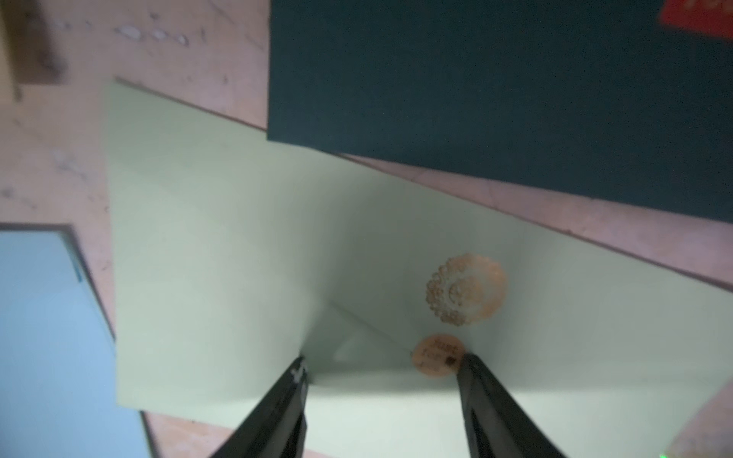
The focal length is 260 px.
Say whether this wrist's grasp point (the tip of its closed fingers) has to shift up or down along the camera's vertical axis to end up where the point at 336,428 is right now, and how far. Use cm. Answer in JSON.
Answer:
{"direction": "down", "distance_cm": 2.2}

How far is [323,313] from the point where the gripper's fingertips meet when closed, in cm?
3.3

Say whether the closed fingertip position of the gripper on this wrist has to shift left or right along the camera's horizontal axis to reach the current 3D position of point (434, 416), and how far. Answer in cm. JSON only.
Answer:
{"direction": "right", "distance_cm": 2.1}

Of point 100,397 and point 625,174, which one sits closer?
point 625,174

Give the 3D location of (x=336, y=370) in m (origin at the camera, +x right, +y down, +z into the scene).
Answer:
(-0.014, 0.047, 0.088)

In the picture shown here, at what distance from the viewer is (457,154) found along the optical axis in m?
0.06

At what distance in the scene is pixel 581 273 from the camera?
0.08 metres

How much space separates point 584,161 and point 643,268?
4.1cm

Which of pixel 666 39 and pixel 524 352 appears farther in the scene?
pixel 524 352

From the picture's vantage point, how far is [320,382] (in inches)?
3.52

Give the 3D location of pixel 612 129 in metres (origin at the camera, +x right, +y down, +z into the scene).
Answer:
(0.057, -0.021, 0.062)

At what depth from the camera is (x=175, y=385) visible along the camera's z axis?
3.49 inches

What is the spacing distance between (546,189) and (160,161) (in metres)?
0.10

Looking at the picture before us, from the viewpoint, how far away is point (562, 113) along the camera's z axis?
0.198ft

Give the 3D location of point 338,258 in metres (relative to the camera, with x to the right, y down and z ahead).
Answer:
(-0.011, 0.010, 0.074)

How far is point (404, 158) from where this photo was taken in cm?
6.4

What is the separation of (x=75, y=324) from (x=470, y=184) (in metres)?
0.12

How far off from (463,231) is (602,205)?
1.48 inches

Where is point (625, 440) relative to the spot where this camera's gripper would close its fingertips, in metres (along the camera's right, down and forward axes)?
(0.099, 0.031, 0.008)

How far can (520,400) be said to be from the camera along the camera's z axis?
94 millimetres

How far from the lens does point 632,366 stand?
0.09 metres

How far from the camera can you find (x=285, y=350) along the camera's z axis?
3.33 inches

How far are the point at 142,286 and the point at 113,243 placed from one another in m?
0.01

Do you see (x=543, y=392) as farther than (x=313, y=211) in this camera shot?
Yes
